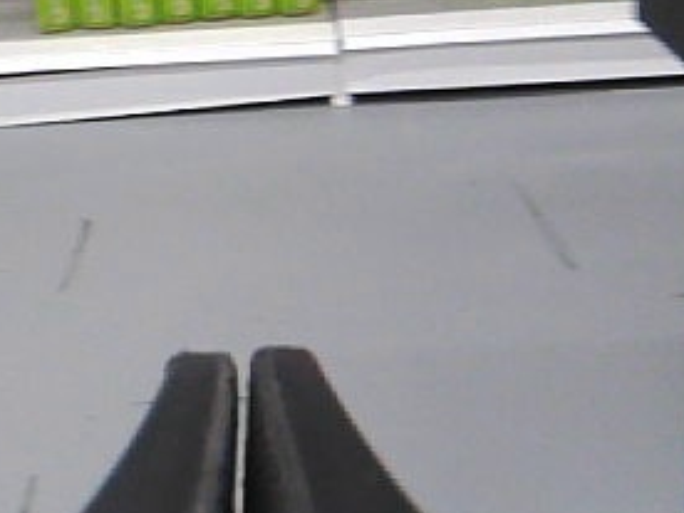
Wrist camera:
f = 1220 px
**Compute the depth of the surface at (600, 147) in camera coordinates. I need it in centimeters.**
259.6 cm

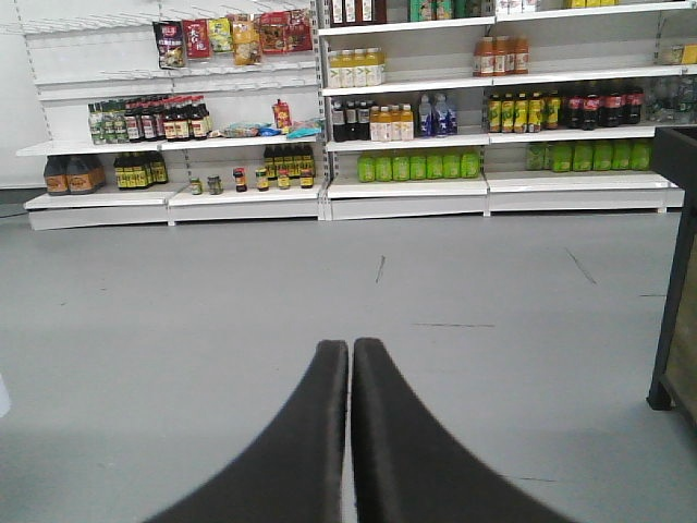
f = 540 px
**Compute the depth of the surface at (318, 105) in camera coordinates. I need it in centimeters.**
327.9 cm

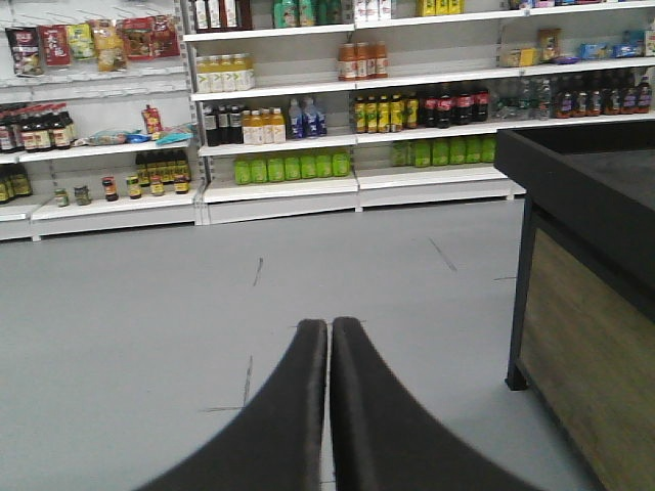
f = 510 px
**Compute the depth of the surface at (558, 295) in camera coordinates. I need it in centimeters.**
116.8 cm

